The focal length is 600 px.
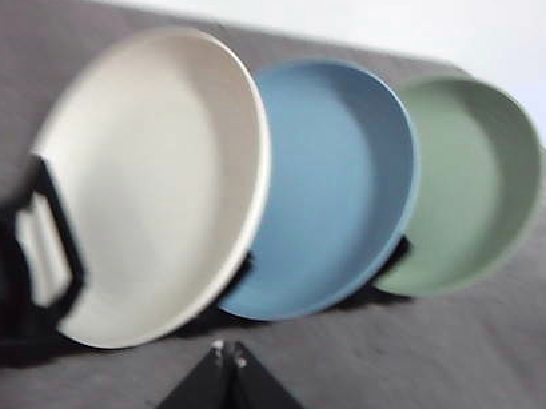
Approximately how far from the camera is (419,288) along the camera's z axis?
527mm

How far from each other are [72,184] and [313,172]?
0.18 metres

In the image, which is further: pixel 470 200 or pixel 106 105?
pixel 470 200

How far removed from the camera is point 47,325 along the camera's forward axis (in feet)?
1.20

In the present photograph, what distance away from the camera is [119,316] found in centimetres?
36.7

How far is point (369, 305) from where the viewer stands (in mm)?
558

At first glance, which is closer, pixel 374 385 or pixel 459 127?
pixel 374 385

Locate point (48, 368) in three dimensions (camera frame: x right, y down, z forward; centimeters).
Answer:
(-14.2, 10.4, 37.1)

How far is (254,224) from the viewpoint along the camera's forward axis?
0.33 m

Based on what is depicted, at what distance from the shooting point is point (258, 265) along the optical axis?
0.46 meters

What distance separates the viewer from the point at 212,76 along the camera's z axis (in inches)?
14.97

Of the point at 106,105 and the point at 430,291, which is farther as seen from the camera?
the point at 430,291

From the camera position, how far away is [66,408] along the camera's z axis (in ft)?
1.17

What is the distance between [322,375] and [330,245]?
11.1 centimetres

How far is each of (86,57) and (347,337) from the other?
0.40 meters

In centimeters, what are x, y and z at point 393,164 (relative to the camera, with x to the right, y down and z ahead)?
(8.2, -2.7, 42.5)

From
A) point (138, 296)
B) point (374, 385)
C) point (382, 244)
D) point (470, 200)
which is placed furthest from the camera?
point (470, 200)

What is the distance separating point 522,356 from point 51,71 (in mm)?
546

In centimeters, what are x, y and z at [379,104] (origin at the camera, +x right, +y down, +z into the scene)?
(7.5, -7.1, 44.4)

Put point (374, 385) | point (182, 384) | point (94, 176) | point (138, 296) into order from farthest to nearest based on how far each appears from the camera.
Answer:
point (374, 385)
point (94, 176)
point (138, 296)
point (182, 384)

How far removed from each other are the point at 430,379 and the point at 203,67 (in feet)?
1.07

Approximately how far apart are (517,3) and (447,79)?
0.63 meters

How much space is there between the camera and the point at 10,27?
24.96 inches
